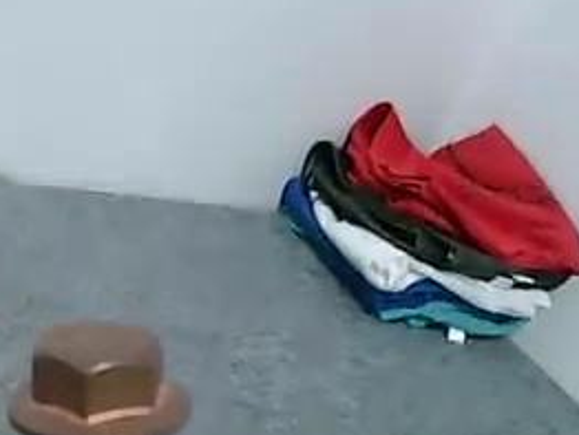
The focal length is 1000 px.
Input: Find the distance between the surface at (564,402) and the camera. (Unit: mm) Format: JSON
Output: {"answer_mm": 740}
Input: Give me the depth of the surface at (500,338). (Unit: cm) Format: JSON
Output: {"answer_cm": 78.8}
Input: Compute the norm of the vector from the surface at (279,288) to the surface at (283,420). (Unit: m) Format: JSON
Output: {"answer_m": 0.152}
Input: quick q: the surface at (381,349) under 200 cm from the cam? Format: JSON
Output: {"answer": true}
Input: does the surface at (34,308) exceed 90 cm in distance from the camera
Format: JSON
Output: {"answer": false}
